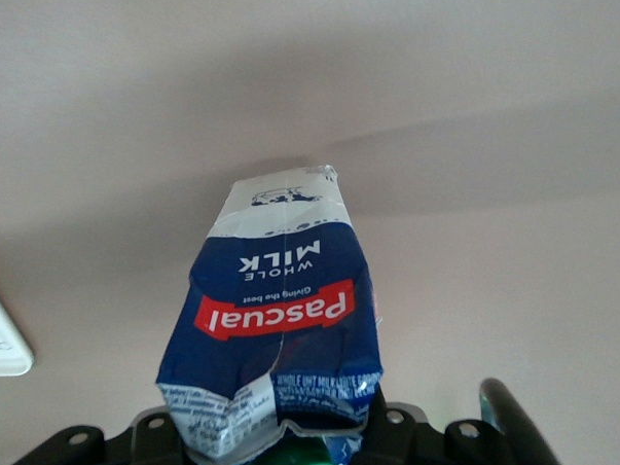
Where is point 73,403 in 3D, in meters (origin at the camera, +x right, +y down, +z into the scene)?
(-0.341, 0.247, 0.568)

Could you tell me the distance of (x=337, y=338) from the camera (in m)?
0.11

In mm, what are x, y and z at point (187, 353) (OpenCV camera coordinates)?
(-35, 34, 112)

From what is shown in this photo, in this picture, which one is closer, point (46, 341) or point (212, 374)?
point (212, 374)

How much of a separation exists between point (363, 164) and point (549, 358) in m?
0.32

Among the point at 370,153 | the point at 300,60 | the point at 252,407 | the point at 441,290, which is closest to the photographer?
the point at 252,407

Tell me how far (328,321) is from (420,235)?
10.97 inches

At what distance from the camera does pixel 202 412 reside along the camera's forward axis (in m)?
0.10

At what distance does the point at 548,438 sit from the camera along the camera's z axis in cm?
51.2

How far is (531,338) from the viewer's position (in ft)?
1.41

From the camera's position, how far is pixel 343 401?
105 mm

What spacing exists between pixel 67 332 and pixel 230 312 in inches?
18.57

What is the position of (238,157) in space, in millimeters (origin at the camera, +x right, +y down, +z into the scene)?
(-64, -67, 356)

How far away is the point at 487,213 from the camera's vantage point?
1.180ft

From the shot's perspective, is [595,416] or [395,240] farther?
[595,416]

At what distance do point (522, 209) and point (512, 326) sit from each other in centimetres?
14.2

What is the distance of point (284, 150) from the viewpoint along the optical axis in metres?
0.35

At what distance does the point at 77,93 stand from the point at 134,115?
0.164ft

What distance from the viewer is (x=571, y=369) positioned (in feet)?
1.46

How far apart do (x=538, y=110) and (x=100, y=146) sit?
37.6cm

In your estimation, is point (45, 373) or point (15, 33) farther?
point (45, 373)

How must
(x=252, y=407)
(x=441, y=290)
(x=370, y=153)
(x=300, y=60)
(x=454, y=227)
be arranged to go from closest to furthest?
(x=252, y=407)
(x=300, y=60)
(x=370, y=153)
(x=454, y=227)
(x=441, y=290)

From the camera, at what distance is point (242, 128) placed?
1.122 ft
